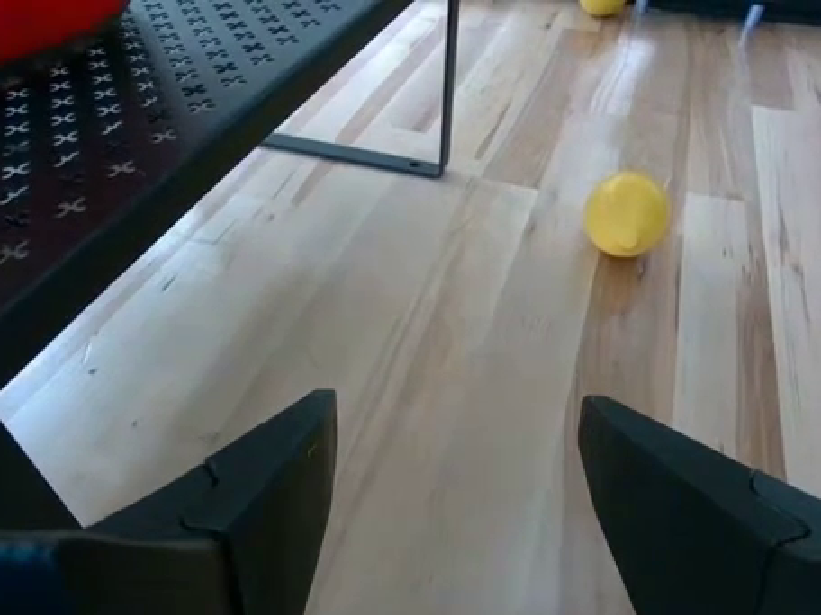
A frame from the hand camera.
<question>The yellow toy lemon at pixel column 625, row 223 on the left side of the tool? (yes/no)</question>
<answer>No</answer>
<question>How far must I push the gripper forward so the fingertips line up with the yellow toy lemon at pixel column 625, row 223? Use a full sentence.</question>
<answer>The remaining forward travel before the fingers are even with the yellow toy lemon at pixel column 625, row 223 is 204 millimetres.</answer>
